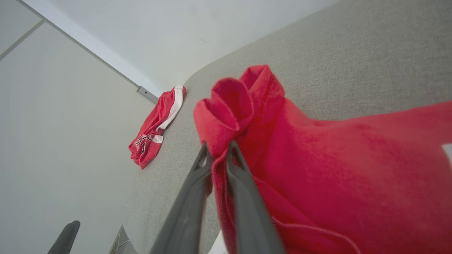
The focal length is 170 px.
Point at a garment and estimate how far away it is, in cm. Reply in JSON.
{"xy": [145, 145], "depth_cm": 38.5}
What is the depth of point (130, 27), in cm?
70.6
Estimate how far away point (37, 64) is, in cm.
73.4
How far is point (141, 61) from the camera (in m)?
0.887
